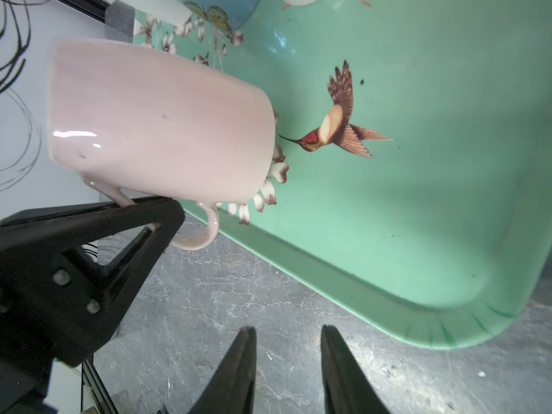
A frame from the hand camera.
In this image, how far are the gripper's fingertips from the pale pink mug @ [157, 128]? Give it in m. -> My estimate: 0.108 metres.
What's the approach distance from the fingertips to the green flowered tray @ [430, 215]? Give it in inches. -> Something like 1.9 inches.
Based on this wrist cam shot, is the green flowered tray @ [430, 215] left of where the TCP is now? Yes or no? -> no
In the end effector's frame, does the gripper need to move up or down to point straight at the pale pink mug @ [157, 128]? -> Move the gripper up.
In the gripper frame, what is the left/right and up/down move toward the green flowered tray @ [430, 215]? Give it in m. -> Move 0.077 metres right and 0.027 metres up.
